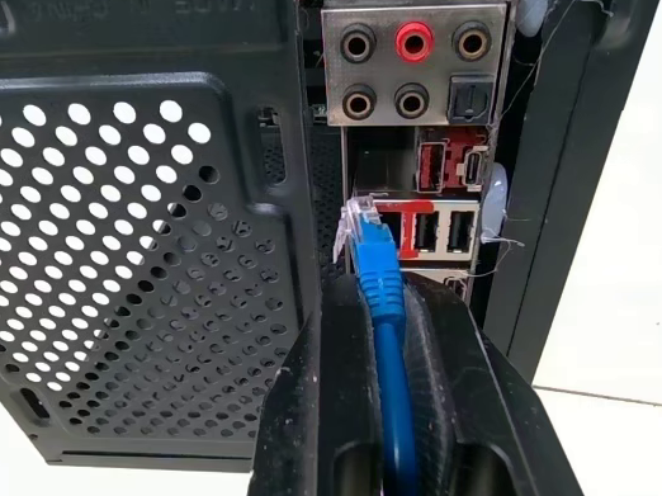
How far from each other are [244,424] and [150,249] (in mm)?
85

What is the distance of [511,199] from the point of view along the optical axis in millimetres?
124

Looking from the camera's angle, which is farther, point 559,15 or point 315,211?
point 315,211

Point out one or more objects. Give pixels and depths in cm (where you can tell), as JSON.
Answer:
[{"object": "blue cable", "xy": [392, 424]}, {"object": "round audio jacks", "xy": [415, 39], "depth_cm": 10.3}]

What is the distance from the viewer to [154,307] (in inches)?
5.96

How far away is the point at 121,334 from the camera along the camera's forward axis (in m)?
0.16

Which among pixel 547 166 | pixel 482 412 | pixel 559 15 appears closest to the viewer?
pixel 482 412

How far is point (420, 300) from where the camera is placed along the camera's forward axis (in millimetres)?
76

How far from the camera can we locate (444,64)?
10.5 cm

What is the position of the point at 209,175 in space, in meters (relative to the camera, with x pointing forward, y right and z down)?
(0.124, -0.030, -0.018)

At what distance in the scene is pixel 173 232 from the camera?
0.13m

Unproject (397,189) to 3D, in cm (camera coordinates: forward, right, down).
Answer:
(12.9, 1.7, -1.5)

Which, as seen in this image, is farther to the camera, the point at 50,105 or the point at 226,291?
the point at 226,291

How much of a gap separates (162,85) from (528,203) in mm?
90

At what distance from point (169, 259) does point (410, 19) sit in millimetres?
88

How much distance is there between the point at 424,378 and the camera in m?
0.07

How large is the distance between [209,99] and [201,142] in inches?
0.44

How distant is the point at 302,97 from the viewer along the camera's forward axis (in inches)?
4.32
